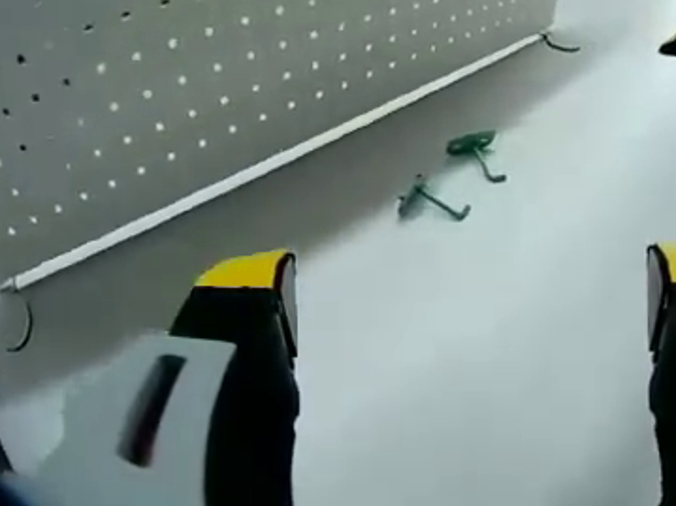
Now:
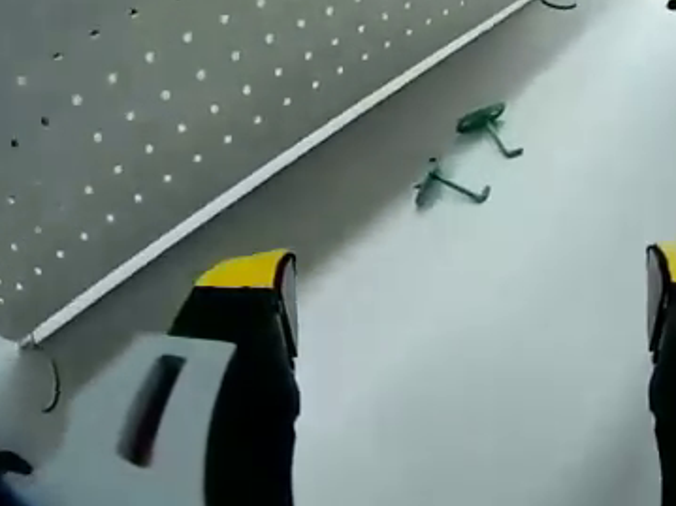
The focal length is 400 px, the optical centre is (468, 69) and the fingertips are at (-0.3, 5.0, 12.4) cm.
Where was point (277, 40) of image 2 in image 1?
[290, 47]
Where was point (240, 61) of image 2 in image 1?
[254, 60]
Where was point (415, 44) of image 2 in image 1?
[418, 68]
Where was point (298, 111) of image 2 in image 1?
[300, 116]
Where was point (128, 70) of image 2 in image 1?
[151, 53]
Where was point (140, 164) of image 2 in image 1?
[149, 139]
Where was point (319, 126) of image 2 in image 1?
[317, 134]
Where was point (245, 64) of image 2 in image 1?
[258, 64]
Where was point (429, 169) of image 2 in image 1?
[415, 184]
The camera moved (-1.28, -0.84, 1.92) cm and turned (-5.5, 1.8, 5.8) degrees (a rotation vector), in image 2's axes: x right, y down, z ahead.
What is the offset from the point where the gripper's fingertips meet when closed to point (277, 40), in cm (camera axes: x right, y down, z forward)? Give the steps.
In image 1: (290, 47)
Lens distortion: too large to triangulate
Depth by eye ~ 23.9 cm
Right of the camera ~ -12.4 cm
Down from the camera ~ -1.9 cm
Offset = (right, down, depth) - fingertips = (-12.4, -1.9, 23.9) - (-0.3, 5.0, 12.4) = (-12.1, -6.9, 11.5) cm
If I closed now, would that point be between the fingertips? no
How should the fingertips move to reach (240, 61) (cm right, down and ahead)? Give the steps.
In image 1: (254, 60)
Lens distortion: too large to triangulate
Depth by eye ~ 22.0 cm
Right of the camera ~ -14.2 cm
Down from the camera ~ -0.5 cm
Offset = (right, down, depth) - fingertips = (-14.2, -0.5, 22.0) - (-0.3, 5.0, 12.4) = (-13.9, -5.5, 9.6) cm
If I closed now, would that point be between the fingertips? no
